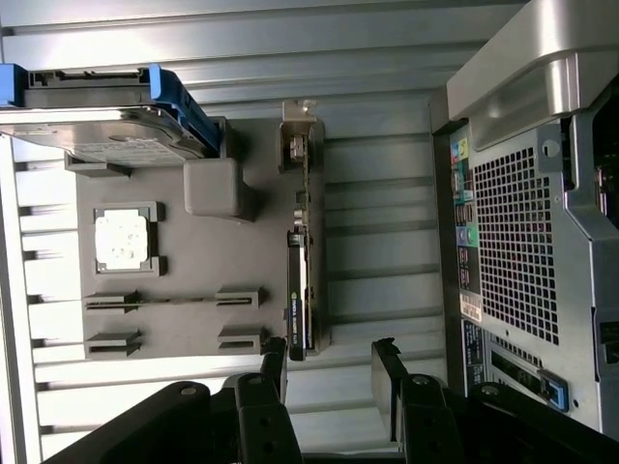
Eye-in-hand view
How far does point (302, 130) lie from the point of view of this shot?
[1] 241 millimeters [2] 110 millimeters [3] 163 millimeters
1
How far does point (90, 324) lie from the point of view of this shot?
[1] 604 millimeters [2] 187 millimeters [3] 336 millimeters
3
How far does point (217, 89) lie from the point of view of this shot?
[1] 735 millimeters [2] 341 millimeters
2
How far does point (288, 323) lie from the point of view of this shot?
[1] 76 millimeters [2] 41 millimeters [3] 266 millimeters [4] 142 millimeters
3
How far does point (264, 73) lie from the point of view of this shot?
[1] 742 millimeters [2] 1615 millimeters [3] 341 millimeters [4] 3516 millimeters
3
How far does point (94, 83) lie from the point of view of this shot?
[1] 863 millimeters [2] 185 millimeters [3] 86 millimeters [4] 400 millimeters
2
